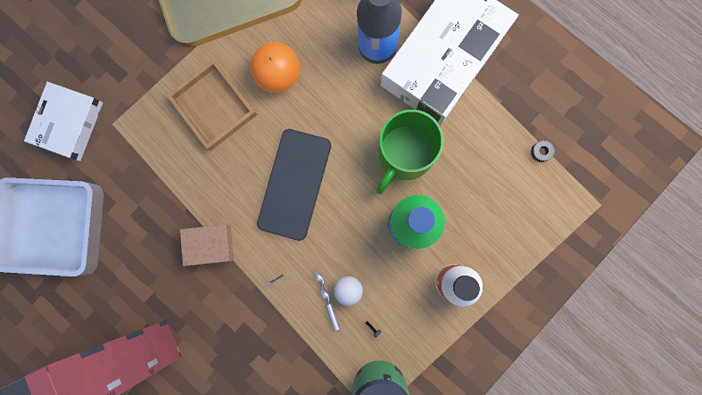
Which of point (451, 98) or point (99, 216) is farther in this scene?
point (99, 216)

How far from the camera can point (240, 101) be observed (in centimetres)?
77.2

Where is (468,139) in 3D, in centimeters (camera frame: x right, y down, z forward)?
(16.7, -8.2, 76.0)

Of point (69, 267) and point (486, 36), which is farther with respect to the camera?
point (69, 267)

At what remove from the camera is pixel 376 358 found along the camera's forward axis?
0.738 metres

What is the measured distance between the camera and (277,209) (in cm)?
75.2

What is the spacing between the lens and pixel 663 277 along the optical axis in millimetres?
1453

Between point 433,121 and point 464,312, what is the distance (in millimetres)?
268

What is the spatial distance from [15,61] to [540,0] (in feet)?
4.351

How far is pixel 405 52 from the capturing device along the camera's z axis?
2.347ft

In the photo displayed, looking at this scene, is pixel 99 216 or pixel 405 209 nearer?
pixel 405 209

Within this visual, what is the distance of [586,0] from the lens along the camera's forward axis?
1.526m

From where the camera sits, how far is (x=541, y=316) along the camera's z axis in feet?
2.420

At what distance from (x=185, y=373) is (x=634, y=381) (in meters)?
1.229

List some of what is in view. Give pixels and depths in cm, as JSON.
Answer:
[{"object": "bottle", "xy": [417, 222], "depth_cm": 60.0}, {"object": "ball", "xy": [348, 291], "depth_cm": 70.7}]

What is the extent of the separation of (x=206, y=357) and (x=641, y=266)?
122.0 centimetres

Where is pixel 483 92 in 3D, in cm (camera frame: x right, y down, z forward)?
(18.9, -15.0, 76.5)

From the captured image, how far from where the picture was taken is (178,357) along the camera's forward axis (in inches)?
29.02
